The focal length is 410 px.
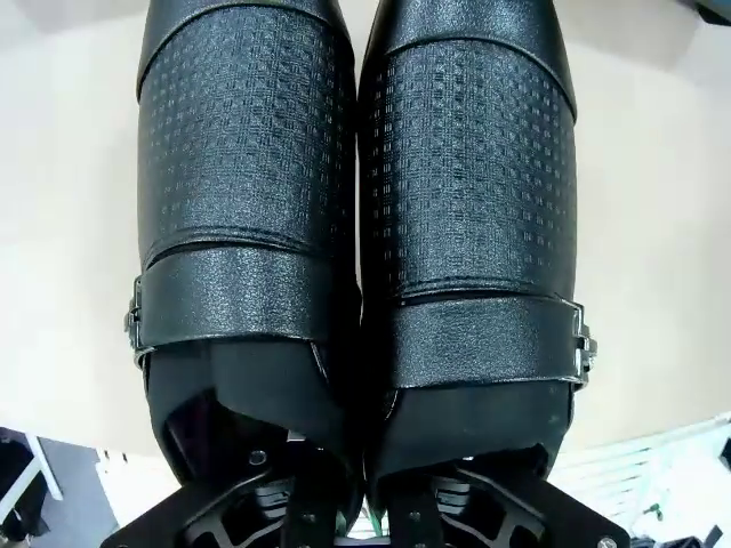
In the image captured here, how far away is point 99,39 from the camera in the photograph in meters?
0.202

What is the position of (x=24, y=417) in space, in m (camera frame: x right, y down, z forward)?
(-0.288, 0.116, 0.263)

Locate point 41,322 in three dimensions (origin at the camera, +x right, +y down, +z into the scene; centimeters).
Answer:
(-23.5, 3.0, 24.6)

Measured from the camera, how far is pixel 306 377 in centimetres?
9.8

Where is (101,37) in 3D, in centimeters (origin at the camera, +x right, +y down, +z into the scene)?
(-16.9, -16.2, 20.2)

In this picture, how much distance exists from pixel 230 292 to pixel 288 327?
1.6 centimetres

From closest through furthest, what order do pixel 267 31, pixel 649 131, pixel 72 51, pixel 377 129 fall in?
pixel 267 31
pixel 377 129
pixel 72 51
pixel 649 131

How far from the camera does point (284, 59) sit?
9.6 centimetres

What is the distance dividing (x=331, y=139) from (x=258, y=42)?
0.033 meters

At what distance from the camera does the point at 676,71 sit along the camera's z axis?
0.266m

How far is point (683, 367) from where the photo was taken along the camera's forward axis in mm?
353

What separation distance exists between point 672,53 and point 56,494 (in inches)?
84.41

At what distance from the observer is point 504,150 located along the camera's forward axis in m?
0.103

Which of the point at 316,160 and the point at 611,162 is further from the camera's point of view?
the point at 611,162

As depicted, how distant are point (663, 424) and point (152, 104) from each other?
1.766 feet

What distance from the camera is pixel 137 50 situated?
0.209m

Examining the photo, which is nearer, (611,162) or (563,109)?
(563,109)

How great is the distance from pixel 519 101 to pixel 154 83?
10.3cm

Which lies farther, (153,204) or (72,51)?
(72,51)

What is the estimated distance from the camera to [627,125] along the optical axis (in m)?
0.272

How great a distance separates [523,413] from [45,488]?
1937 millimetres

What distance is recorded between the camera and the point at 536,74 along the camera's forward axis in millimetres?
104

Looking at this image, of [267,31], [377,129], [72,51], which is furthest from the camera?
[72,51]
